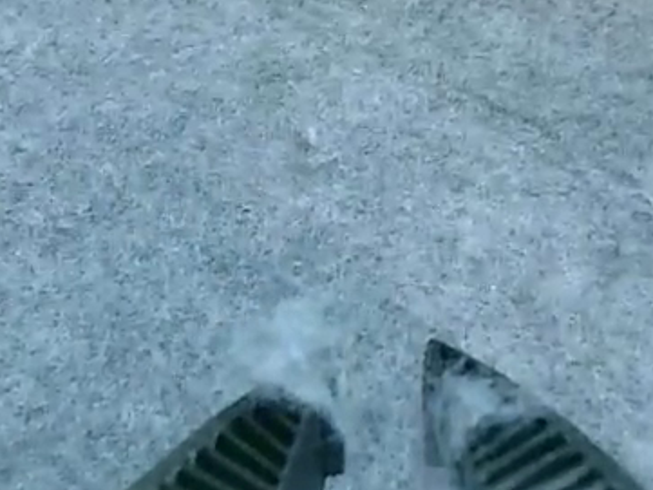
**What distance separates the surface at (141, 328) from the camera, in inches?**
around 7.6 in

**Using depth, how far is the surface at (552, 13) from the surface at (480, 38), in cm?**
around 2.2 cm

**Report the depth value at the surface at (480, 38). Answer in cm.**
around 22.3 cm

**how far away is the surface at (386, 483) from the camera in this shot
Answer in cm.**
around 16.8 cm

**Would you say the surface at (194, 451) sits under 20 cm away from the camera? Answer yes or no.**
yes

